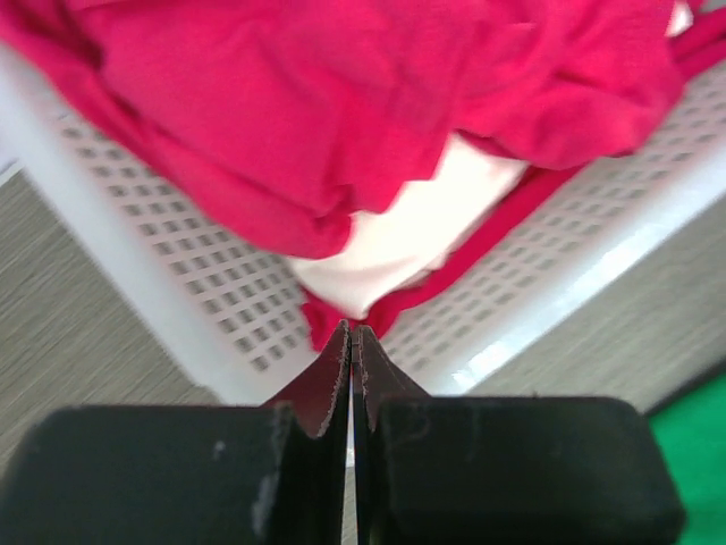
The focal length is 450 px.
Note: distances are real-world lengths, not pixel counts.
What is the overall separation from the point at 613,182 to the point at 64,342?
32.1 cm

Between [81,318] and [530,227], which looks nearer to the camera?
[530,227]

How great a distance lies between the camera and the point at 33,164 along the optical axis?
0.552 ft

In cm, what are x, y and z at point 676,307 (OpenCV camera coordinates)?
(17.7, 1.8, 24.9)

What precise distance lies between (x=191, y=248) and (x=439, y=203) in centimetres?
11.1

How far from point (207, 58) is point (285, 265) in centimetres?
11.1

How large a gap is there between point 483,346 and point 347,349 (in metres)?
0.065

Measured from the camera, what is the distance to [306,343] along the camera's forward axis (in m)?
0.214

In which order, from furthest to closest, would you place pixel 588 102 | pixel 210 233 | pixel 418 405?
pixel 210 233
pixel 588 102
pixel 418 405

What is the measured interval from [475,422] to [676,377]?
0.280 metres

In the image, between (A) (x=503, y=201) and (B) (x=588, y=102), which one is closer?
(B) (x=588, y=102)

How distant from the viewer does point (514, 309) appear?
0.162 meters

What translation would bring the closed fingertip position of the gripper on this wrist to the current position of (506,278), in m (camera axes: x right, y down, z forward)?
(0.060, -0.017, 0.028)

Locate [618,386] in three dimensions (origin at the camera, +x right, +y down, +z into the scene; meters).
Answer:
(0.147, 0.064, 0.254)

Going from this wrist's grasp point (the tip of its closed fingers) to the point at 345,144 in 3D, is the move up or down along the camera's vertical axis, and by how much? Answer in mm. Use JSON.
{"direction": "up", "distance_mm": 69}

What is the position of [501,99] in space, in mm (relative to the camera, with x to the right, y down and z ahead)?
(53, -68, 171)

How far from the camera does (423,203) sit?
0.653 ft

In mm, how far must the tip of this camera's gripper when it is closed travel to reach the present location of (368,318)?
66

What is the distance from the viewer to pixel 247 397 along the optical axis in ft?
0.555

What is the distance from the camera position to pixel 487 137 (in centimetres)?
19.5

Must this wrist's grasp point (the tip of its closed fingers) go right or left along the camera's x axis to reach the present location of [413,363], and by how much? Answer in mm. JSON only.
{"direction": "right", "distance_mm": 23}

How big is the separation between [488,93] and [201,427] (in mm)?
168

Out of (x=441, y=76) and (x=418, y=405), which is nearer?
(x=418, y=405)

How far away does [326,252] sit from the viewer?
0.641 ft

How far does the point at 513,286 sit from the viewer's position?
172 millimetres

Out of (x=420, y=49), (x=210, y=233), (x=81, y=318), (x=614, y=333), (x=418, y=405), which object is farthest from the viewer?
(x=81, y=318)

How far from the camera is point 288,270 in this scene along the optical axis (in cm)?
24.6
